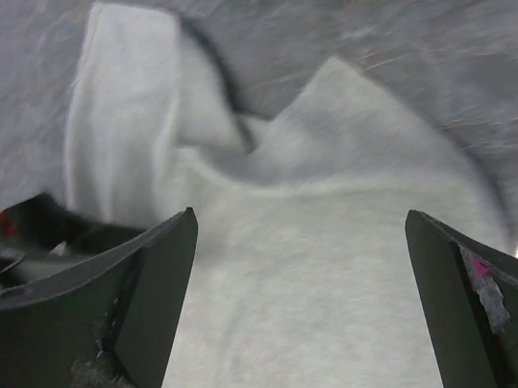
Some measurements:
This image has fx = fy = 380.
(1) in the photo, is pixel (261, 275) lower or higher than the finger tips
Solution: Pixel (261, 275) is lower in the photo.
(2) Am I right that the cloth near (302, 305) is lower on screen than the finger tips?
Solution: Yes.
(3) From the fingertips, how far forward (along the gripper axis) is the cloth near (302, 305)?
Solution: Something like 0.032 m.
